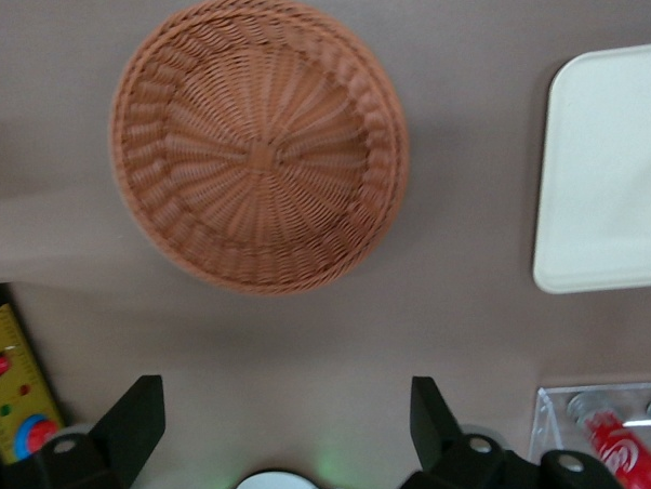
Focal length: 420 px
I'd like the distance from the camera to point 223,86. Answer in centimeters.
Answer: 42.3
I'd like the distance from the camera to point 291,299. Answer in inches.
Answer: 21.1
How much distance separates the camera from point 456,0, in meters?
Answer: 0.395
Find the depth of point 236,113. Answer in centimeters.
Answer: 43.3
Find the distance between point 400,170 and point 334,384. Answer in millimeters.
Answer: 333
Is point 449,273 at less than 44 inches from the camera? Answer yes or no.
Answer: Yes
